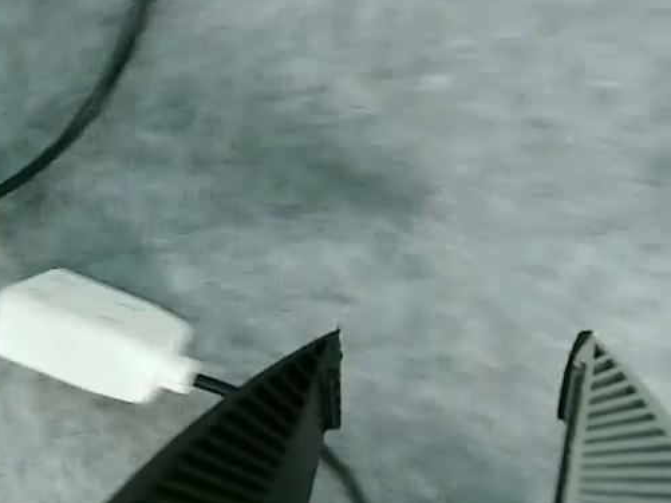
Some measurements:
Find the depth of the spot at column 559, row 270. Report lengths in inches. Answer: 6.5 inches.
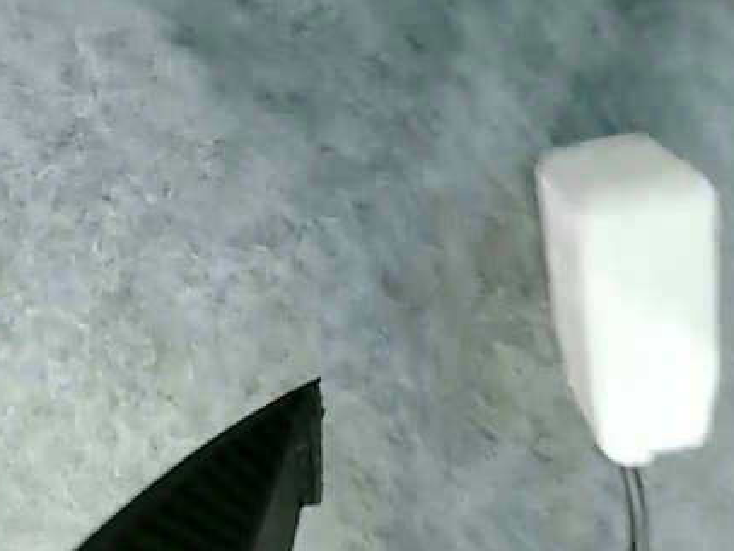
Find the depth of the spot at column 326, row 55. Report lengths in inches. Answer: 5.2 inches.
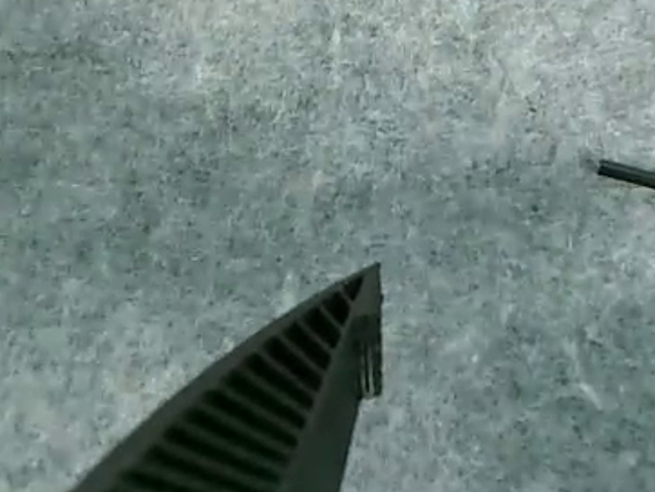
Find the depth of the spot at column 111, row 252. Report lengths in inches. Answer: 7.4 inches.
